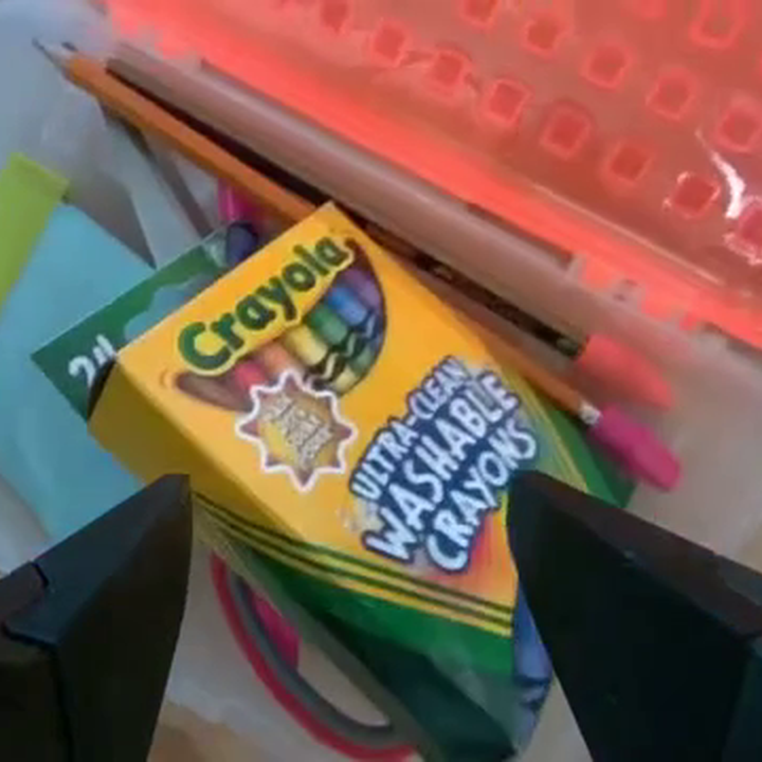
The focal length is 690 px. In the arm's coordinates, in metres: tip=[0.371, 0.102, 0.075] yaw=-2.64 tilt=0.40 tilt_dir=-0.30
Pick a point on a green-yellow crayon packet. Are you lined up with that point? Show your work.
Green-yellow crayon packet: at (346, 426)
Going straight down, the gripper lands at: (373, 482)
Error right in the image ≈ -0.006 m
Error up in the image ≈ 0.009 m
Image right, in the arm's axes = (cos(yaw), sin(yaw)) = (cos(-2.64), sin(-2.64)) = (-0.877, -0.481)
Image up, in the arm's axes = (-sin(yaw), cos(yaw)) = (0.481, -0.877)
Move = error right × image right + error up × image up = -0.006 × (-0.877, -0.481) + 0.009 × (0.481, -0.877) = (0.010, -0.005) m
New position = tip + move = (0.371, 0.102) + (0.010, -0.005) = (0.381, 0.097) m
Distance to move = √(0.010² + (-0.005)²) = 0.011 m
Lined up (within 0.02 m)? 0.011 < 0.02, so yes
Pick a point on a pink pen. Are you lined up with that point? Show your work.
Pink pen: at (621, 432)
Going straight down, the gripper lands at: (373, 482)
Error right in the image ≈ 0.048 m
Error up in the image ≈ 0.004 m
Image right, in the arm's axes = (cos(yaw), sin(yaw)) = (cos(-2.64), sin(-2.64)) = (-0.877, -0.481)
Image up, in the arm's axes = (-sin(yaw), cos(yaw)) = (0.481, -0.877)
Move = error right × image right + error up × image up = 0.048 × (-0.877, -0.481) + 0.004 × (0.481, -0.877) = (-0.040, -0.027) m
New position = tip + move = (0.371, 0.102) + (-0.040, -0.027) = (0.331, 0.075) m
Distance to move = √((-0.040)² + (-0.027)²) = 0.048 m
Lined up (within 0.02 m)? 0.048 ≥ 0.02, so no
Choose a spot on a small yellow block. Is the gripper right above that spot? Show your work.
Small yellow block: at (9, 229)
Going straight down, the gripper lands at: (373, 482)
Error right in the image ≈ -0.113 m
Error up in the image ≈ 0.055 m
Image right, in the arm's axes = (cos(yaw), sin(yaw)) = (cos(-2.64), sin(-2.64)) = (-0.877, -0.481)
Image up, in the arm's axes = (-sin(yaw), cos(yaw)) = (0.481, -0.877)
Move = error right × image right + error up × image up = -0.113 × (-0.877, -0.481) + 0.055 × (0.481, -0.877) = (0.126, 0.006) m
New position = tip + move = (0.371, 0.102) + (0.126, 0.006) = (0.497, 0.108) m
Distance to move = √(0.126² + 0.006²) = 0.126 m
Lined up (within 0.02 m)? 0.126 ≥ 0.02, so no
